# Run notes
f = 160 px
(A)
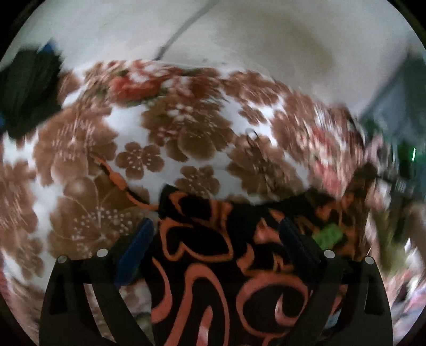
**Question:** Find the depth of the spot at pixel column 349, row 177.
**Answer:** 54.7 centimetres

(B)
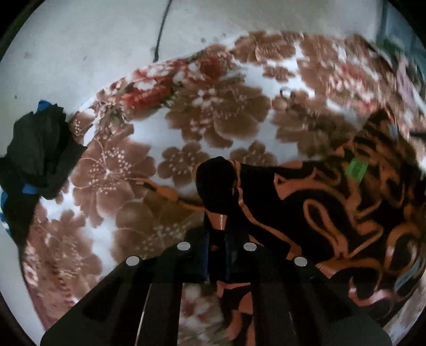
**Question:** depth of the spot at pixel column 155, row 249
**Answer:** 20.3 centimetres

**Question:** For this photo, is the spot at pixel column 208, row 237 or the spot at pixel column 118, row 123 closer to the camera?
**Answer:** The spot at pixel column 208, row 237

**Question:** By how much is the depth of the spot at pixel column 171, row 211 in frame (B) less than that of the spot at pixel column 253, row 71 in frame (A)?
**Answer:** 23.8 centimetres

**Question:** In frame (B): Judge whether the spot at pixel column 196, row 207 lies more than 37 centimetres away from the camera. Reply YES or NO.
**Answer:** NO

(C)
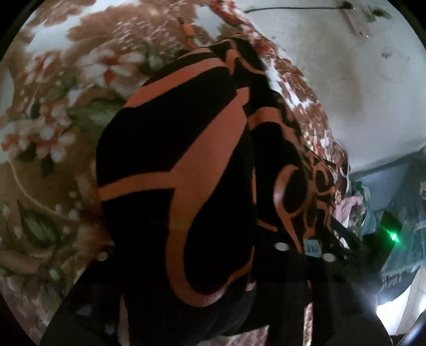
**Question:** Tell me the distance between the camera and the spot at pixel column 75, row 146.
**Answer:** 7.6 centimetres

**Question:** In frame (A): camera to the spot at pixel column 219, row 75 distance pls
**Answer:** 41.9 centimetres

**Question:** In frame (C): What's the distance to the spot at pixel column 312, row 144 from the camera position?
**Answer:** 56.6 centimetres

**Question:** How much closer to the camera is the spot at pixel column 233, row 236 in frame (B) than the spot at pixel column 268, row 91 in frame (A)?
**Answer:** 38.7 centimetres

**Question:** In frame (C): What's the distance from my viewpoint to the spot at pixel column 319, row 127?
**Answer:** 60.6 centimetres

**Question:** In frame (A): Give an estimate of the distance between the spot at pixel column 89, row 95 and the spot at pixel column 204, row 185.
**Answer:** 32.3 centimetres

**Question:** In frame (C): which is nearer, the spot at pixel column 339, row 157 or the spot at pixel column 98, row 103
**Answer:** The spot at pixel column 98, row 103

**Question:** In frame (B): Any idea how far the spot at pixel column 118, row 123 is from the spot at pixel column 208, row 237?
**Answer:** 31.4 centimetres

